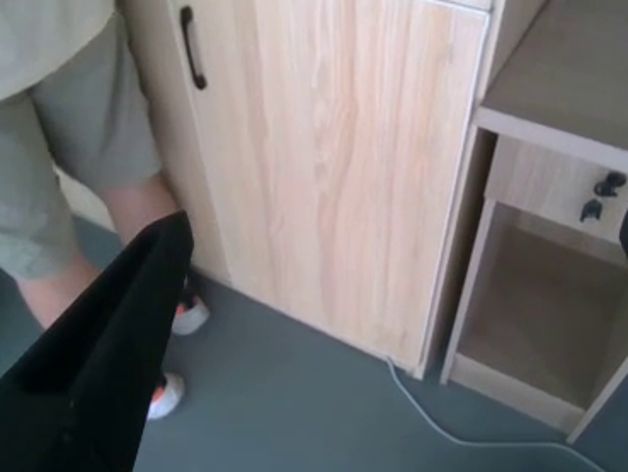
- I need to know if the wooden cabinet at (317,121) is closer than 140 cm to the camera.
1. Yes 2. No
- 1.
- What's the length of the vector from the spot at pixel (458,360) to the spot at pixel (371,280)?
1. 25 cm 2. 15 cm
- 1.
- Please report the distance between the lens and the spot at pixel (48,195).
1. 73 cm 2. 136 cm
- 1.
- ok so the spot at pixel (530,184) and the spot at pixel (154,16), which one is further away from the camera in this shot
1. the spot at pixel (530,184) 2. the spot at pixel (154,16)
- 2.
- I'd like the distance from the camera to the spot at pixel (536,142).
1. 30 cm 2. 60 cm
- 2.
- Quick one: depth of the spot at pixel (560,242)?
1. 39 cm 2. 191 cm 3. 67 cm 4. 113 cm
- 4.
- Judge whether the spot at pixel (371,280) lies more than 120 cm away from the camera.
1. No 2. Yes
- 1.
- how far is it the spot at pixel (154,16) to the wooden cabinet at (317,121)
1. 7 cm 2. 14 cm 3. 27 cm 4. 50 cm
- 3.
